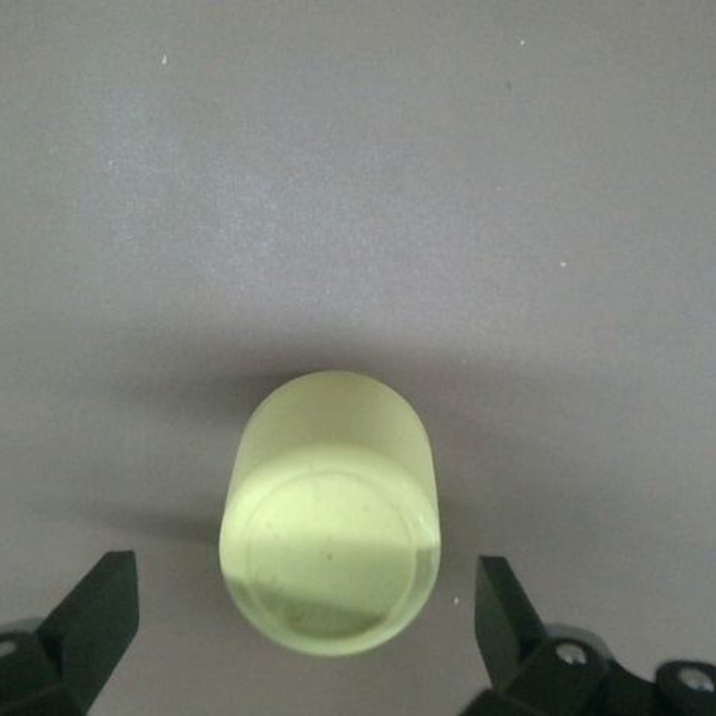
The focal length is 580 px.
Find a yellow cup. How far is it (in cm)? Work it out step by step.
Location: (331, 515)
Edges: (224, 513), (437, 513)
Size in the image = 437 - 224 = 213 px
Actual size ~ 5.3 cm
Distance = focal length * actual size / size in the image = 580 * 5.3 / 213 = 14.4 cm
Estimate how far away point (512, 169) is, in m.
0.213
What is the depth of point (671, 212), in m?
0.215
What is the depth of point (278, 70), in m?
0.208
